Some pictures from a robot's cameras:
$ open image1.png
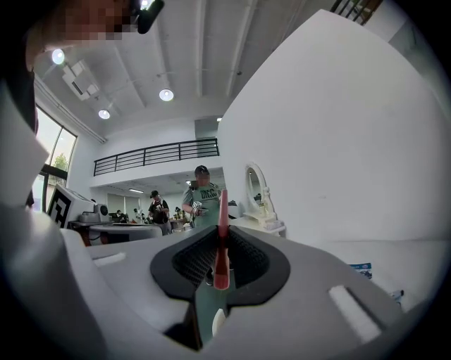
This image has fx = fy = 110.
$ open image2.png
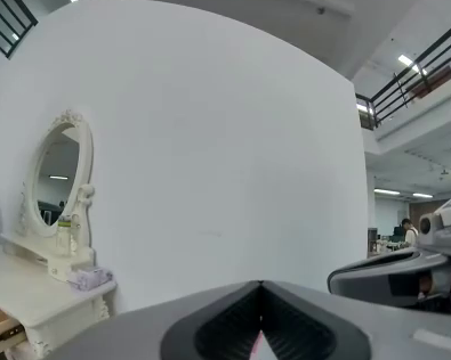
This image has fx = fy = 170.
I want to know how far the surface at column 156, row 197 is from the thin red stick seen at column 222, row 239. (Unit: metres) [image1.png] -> 3.02 m.
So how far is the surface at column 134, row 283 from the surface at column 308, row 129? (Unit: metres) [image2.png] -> 1.12 m.
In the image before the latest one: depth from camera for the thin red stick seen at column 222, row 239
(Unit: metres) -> 0.10 m.
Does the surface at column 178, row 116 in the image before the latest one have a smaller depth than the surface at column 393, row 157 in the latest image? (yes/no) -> No.
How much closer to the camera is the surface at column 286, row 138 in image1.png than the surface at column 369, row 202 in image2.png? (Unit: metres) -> 2.65 m.
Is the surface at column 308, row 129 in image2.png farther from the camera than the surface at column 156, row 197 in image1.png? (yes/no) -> No.
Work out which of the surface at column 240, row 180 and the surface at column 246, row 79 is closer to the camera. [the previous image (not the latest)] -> The surface at column 240, row 180.
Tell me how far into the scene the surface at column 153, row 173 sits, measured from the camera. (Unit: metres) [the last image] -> 0.79 m.
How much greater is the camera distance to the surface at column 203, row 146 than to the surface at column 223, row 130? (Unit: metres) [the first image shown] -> 1.13 m.
